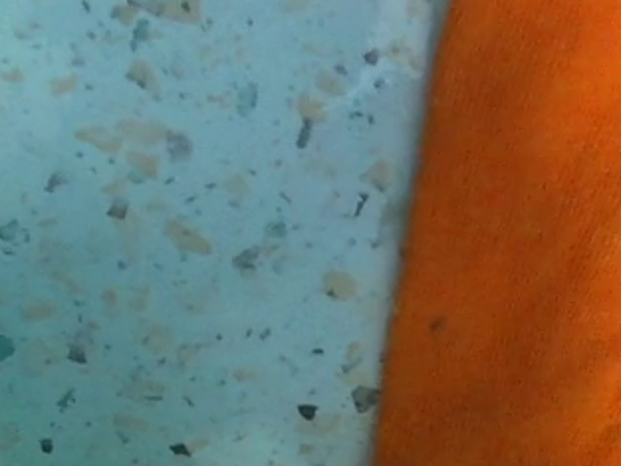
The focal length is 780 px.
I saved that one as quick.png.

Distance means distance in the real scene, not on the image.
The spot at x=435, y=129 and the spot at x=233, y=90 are two centimetres apart.
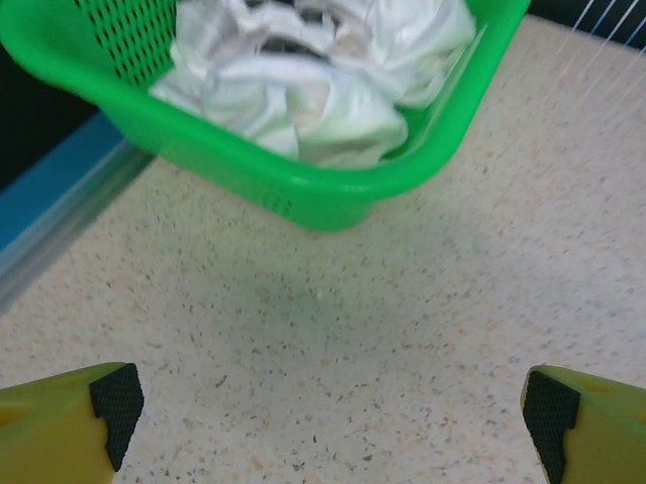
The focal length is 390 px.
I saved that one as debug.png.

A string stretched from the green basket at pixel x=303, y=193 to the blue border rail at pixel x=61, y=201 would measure nineteen centimetres.
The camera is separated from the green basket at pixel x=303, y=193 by seventeen centimetres.
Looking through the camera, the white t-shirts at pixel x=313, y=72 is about twenty-one centimetres away.
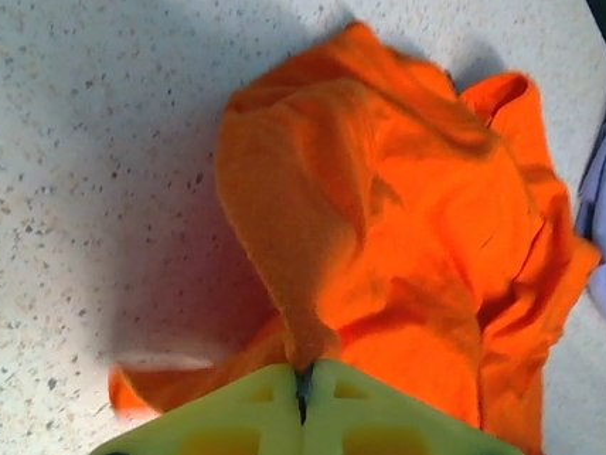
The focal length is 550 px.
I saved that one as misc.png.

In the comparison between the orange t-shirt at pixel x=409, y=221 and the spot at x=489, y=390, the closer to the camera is the orange t-shirt at pixel x=409, y=221.
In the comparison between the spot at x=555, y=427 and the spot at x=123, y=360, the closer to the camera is the spot at x=123, y=360.
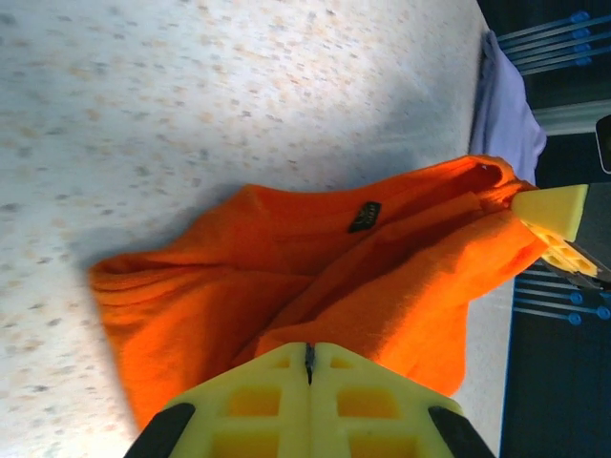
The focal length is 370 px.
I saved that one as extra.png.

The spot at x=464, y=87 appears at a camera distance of thirty-nine centimetres.
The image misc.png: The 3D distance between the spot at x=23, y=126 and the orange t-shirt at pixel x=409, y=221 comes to twenty centimetres.
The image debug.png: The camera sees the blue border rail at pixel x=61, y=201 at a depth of twenty-seven centimetres.
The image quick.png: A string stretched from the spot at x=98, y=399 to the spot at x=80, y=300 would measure one centimetre.
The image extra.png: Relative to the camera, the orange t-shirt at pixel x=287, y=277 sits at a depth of seventeen centimetres.
